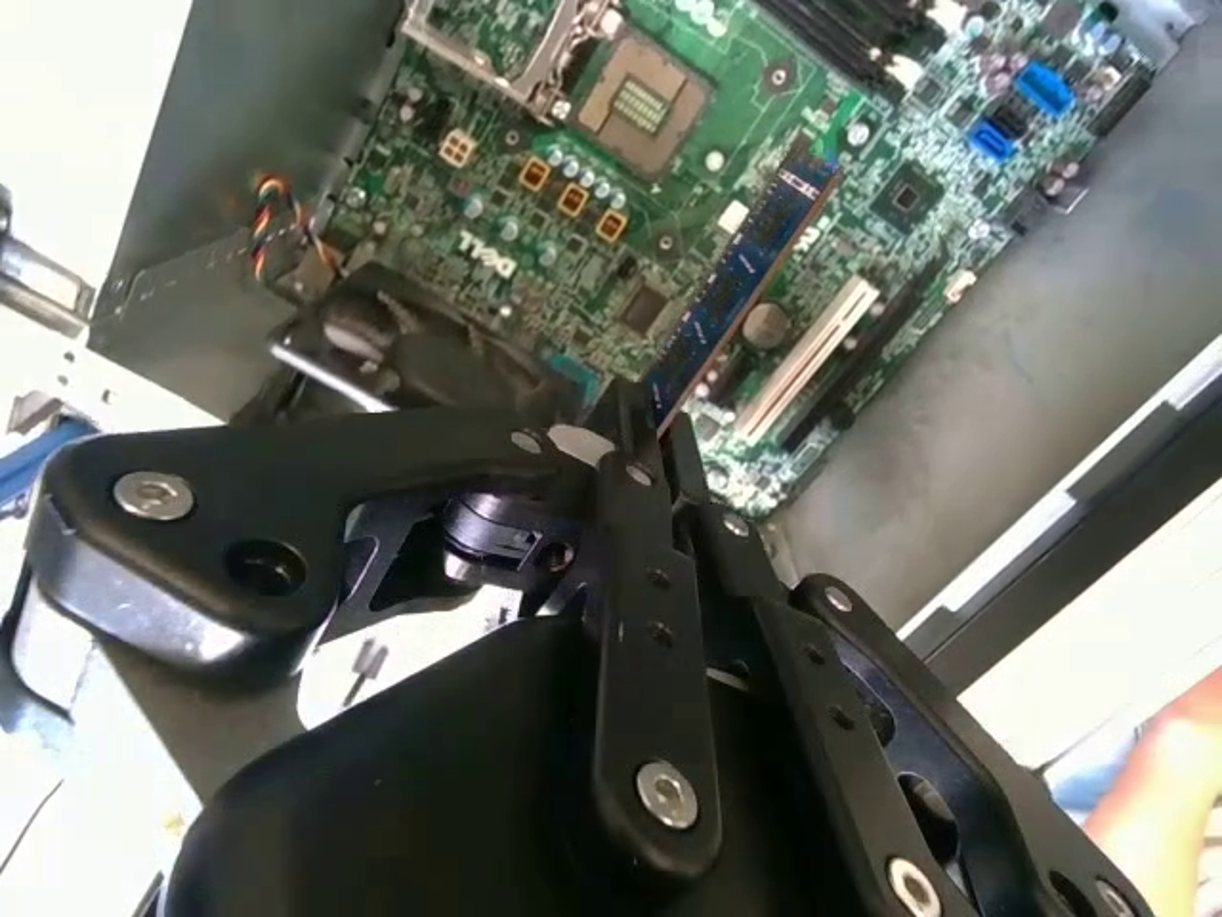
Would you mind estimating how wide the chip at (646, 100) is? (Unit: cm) 4.0
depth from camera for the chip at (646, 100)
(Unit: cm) 29.3
